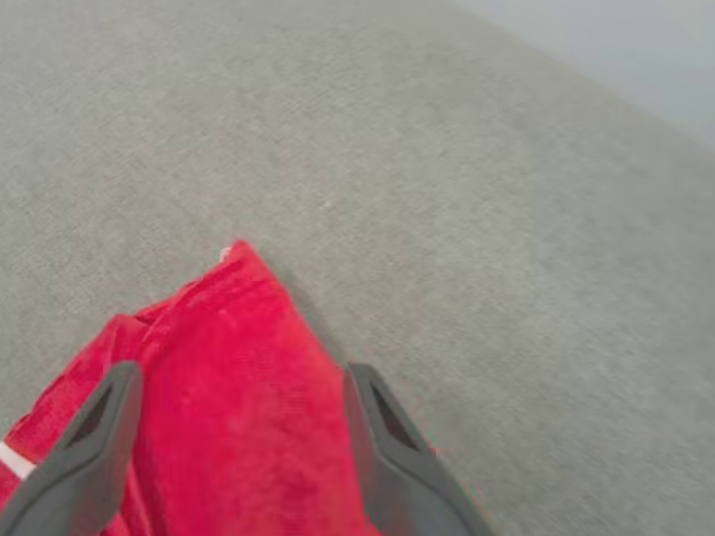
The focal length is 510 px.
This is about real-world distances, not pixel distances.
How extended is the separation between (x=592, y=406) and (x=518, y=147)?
0.148 meters

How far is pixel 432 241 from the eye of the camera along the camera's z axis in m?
0.274

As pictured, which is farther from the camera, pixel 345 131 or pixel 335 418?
pixel 345 131

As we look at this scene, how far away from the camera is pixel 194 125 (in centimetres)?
31.0

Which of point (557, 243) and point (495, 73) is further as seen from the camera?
point (495, 73)

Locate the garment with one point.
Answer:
[236, 509]

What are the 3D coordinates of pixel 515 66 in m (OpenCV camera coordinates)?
(0.098, -0.129, 0.363)

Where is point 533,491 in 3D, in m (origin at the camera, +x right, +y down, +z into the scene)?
(0.068, 0.088, 0.218)

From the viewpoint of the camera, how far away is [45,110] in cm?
31.5

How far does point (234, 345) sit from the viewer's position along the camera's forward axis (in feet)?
0.656

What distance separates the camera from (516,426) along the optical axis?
230mm

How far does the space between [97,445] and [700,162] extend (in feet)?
1.164

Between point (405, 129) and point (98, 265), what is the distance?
0.192 metres

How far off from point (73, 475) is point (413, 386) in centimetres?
18.0

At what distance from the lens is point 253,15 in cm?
37.5

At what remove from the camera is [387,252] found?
26.8cm

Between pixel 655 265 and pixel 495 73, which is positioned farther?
pixel 495 73

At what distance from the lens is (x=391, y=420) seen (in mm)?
92
